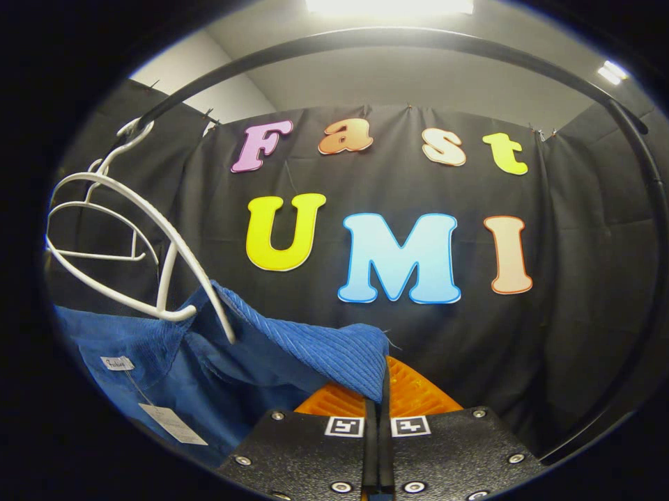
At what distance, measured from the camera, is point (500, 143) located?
0.665 metres

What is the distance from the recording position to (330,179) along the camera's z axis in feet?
2.396

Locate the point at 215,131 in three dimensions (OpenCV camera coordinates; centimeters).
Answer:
(-65.1, -67.6, 86.5)

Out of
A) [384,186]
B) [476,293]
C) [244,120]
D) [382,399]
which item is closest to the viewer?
[382,399]

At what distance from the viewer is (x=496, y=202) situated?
60.8 centimetres

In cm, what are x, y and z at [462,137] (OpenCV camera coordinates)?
(50.2, -55.1, 70.3)

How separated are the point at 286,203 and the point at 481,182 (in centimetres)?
69.1

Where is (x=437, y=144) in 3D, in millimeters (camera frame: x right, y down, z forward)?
(379, -480, 709)

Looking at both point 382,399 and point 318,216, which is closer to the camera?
point 382,399

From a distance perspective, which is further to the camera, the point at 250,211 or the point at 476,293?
the point at 250,211

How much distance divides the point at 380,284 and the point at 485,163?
670 mm

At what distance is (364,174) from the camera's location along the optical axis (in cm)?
71.5

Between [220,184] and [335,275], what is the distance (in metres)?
0.651

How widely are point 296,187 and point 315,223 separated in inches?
6.98

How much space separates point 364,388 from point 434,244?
580 mm

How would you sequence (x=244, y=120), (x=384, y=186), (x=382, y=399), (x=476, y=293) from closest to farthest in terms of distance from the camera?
(x=382, y=399) → (x=476, y=293) → (x=384, y=186) → (x=244, y=120)

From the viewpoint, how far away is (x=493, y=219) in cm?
59.1

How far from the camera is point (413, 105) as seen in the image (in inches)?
32.98

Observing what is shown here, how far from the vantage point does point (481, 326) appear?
20.18 inches

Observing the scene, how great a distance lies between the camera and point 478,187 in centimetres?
63.3

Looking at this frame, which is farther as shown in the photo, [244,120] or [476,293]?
[244,120]

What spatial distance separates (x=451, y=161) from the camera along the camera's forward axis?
2.229 feet

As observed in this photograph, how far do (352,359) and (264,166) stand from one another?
0.872 m
